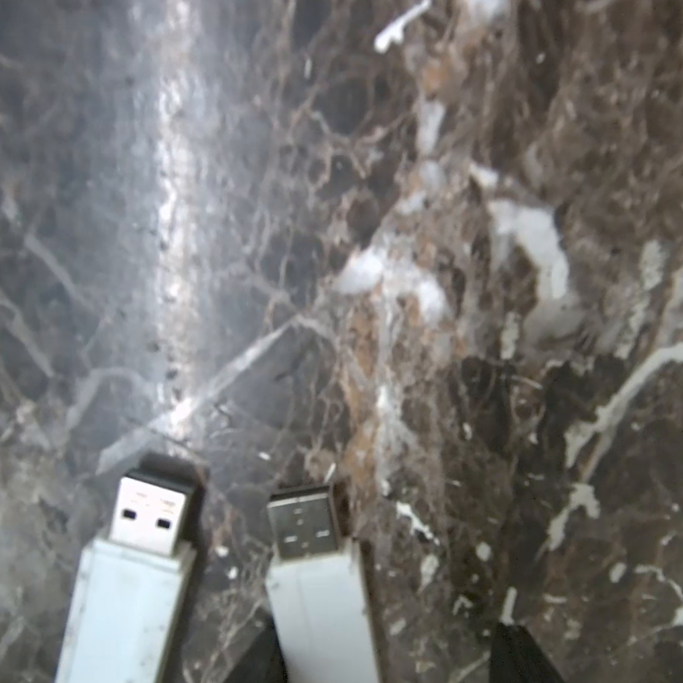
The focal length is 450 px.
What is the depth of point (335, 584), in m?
0.09
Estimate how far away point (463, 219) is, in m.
0.08
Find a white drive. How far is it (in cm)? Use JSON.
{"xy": [322, 608], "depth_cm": 8.9}
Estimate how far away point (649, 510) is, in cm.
9.5
